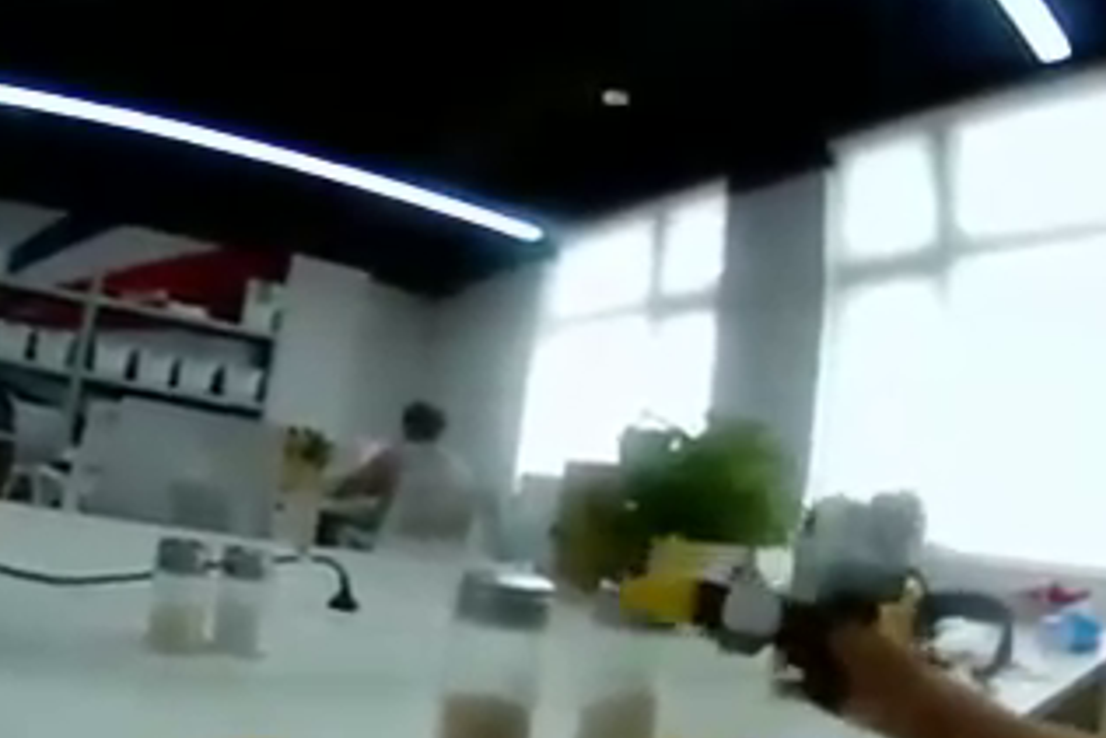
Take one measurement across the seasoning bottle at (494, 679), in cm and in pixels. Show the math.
True size ~ 5.6 cm
Endpoints: (444, 672), (541, 687)
Apparent size = sqrt((541 - 444)**2 + (687 - 672)**2) = 98 px
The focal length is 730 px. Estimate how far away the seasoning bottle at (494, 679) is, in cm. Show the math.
Distance from the camera = focal length * true size / apparent size = 730 * 5.6 / 98 = 41.7 cm
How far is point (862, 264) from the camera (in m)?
2.762
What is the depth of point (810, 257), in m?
3.002
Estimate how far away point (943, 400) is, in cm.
235.6
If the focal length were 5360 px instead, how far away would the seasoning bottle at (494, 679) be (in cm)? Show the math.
Distance from the camera = focal length * true size / apparent size = 5360 * 5.6 / 98 = 306.3 cm
